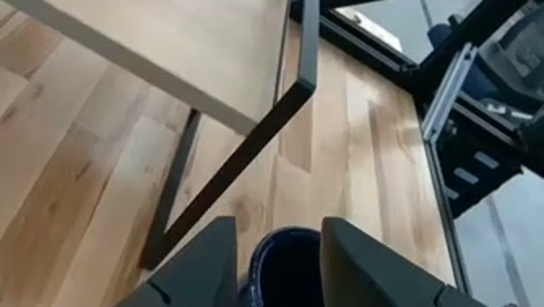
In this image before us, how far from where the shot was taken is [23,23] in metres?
0.428

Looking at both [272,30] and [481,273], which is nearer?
[272,30]

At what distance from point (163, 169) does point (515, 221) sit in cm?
268.5

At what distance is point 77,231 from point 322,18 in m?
0.532

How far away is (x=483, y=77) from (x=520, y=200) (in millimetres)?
898

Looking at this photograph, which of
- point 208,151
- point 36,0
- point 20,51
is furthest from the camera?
point 208,151

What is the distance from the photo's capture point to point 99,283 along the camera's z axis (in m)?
0.320

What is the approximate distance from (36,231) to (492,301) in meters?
2.178

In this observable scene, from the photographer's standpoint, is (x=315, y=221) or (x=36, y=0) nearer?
(x=36, y=0)

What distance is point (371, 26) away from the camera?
883 mm

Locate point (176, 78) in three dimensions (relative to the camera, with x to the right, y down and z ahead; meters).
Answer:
(-0.047, -0.036, 0.254)

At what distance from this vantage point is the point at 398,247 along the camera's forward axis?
1.748 ft

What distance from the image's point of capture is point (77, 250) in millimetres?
325

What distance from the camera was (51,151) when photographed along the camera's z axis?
36.2 cm

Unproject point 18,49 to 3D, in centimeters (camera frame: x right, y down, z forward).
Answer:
(-20.2, -8.3, 40.6)

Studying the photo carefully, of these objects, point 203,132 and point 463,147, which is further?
point 463,147

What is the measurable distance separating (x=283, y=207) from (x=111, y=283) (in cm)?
18.7

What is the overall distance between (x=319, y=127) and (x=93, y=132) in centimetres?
27.7

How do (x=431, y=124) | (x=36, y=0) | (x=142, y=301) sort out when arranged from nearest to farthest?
(x=142, y=301), (x=36, y=0), (x=431, y=124)

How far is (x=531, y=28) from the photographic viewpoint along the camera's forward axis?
292.9 cm

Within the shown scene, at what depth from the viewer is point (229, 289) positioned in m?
0.088

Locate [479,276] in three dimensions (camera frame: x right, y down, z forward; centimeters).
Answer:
(85.5, 51.0, 222.5)

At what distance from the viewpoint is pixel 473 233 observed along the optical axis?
2425 mm
